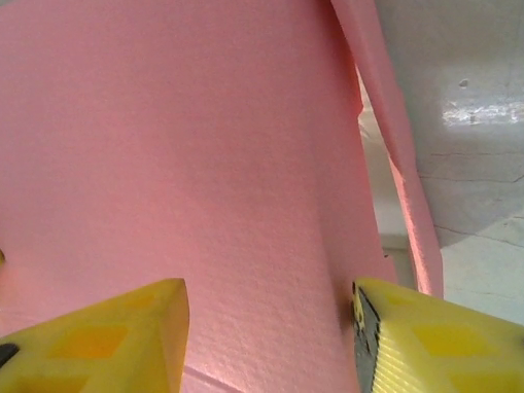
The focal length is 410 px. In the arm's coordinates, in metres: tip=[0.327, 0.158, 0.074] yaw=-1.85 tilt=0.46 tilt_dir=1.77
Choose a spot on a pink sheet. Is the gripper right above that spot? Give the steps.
Pink sheet: at (147, 117)
Spot straight below the gripper: (286, 260)
Error right in the picture: about -0.047 m
Error up in the picture: about 0.022 m
Picture right, in the arm's axes = (cos(yaw), sin(yaw)) = (cos(-1.85), sin(-1.85)) = (-0.276, -0.961)
Picture up, in the arm's axes = (-sin(yaw), cos(yaw)) = (0.961, -0.276)
Move = error right * picture right + error up * picture up = -0.047 * (-0.276, -0.961) + 0.022 * (0.961, -0.276) = (0.034, 0.039) m
Goal = tip + move = (0.327, 0.158) + (0.034, 0.039) = (0.361, 0.197) m
Distance to move = sqrt(0.034^2 + 0.039^2) = 0.052 m
Lined up (within 0.02 m)? 0.052 >= 0.02, so no
